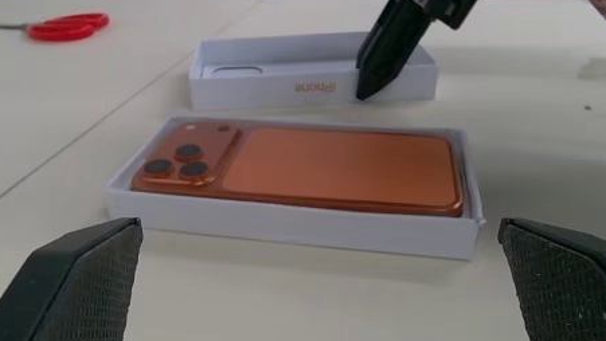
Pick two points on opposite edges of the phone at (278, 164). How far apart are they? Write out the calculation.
True span ≈ 15.6 cm
Edges: (148, 156), (460, 176)
Apparent span = √((460 - 148)² + (176 - 156)²) = 313 px
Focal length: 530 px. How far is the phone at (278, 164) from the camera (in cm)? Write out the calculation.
Distance from the camera = focal length × true span / apparent span = 530 × 15.6 / 313 = 26.4 cm
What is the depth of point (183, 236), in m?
0.255
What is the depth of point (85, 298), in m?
0.075
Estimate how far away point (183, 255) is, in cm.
24.2
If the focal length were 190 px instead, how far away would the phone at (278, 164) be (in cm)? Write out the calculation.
Distance from the camera = focal length × true span / apparent span = 190 × 15.6 / 313 = 9.5 cm
